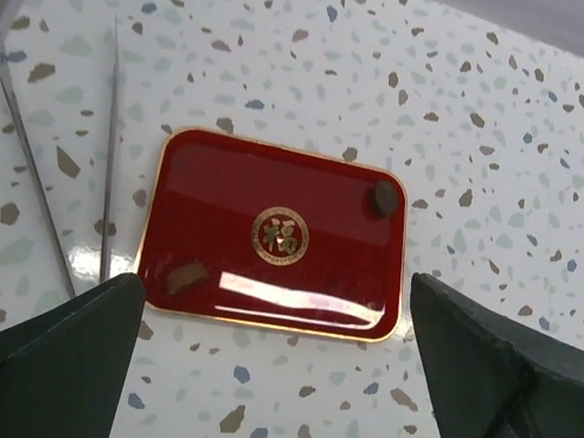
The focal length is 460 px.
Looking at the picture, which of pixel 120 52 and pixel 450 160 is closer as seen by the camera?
pixel 120 52

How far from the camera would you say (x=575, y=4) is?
1.863 ft

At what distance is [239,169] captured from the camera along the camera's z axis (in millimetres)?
441

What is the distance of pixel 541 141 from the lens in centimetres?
55.2

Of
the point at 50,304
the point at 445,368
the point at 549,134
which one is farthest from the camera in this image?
the point at 549,134

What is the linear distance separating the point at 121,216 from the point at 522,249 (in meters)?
0.419

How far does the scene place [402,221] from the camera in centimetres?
46.8

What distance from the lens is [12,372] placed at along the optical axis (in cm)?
8.1

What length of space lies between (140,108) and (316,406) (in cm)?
31.6

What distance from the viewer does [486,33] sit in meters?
0.573

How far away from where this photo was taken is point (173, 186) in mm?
420

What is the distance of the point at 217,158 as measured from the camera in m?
0.437

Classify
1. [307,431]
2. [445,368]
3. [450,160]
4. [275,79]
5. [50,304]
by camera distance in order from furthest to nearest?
1. [450,160]
2. [275,79]
3. [307,431]
4. [50,304]
5. [445,368]

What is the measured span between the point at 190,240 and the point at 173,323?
0.072 meters

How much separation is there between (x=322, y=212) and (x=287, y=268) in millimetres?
66

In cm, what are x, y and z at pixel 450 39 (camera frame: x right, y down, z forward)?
(19.5, -22.0, 55.5)

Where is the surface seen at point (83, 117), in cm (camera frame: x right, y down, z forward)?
(-18.9, -9.2, 41.7)

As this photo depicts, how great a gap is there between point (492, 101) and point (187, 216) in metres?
0.386

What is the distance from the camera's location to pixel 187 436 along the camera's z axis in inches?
14.83

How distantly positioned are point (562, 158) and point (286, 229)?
14.41 inches

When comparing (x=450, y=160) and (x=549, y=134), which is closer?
(x=450, y=160)

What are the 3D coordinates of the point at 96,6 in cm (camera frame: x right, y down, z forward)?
(-19.2, -20.8, 44.6)
